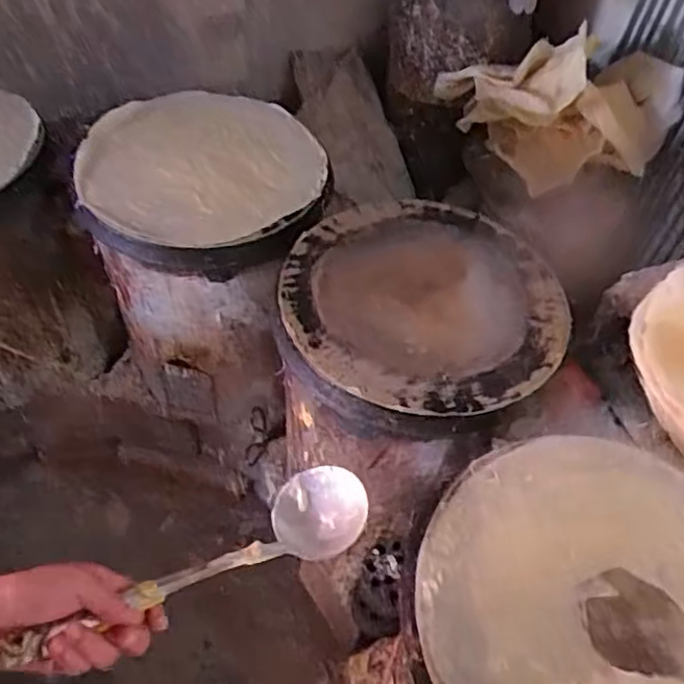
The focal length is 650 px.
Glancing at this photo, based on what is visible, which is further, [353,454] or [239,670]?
[239,670]

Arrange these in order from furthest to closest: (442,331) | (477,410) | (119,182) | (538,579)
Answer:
1. (119,182)
2. (442,331)
3. (477,410)
4. (538,579)

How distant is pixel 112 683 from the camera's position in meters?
1.33

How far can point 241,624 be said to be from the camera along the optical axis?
59.52 inches

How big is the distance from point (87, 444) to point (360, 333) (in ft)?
3.29

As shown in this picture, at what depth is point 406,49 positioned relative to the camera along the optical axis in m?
1.68

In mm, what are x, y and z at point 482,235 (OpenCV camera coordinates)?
(214, -163, 984)

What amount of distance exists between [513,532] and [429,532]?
88mm

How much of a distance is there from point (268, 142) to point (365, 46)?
154.9 centimetres

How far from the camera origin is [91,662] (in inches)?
17.26

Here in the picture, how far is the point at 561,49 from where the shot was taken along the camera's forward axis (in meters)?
1.53

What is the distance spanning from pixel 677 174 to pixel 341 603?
4.414 ft

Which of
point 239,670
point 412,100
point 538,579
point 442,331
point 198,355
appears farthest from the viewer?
point 412,100

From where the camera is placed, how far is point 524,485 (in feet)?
2.31

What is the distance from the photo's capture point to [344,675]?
1.06 m

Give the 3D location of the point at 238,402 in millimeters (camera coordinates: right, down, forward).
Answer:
(-208, 122, 1296)

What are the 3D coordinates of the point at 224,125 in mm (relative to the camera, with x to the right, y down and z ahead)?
(-202, -373, 1111)

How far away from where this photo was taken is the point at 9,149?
1040 millimetres

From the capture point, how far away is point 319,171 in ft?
3.39

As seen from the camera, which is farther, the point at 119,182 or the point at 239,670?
the point at 239,670

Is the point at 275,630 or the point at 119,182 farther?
the point at 275,630

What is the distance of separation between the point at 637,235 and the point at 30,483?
1753mm

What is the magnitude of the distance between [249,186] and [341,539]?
1.978ft
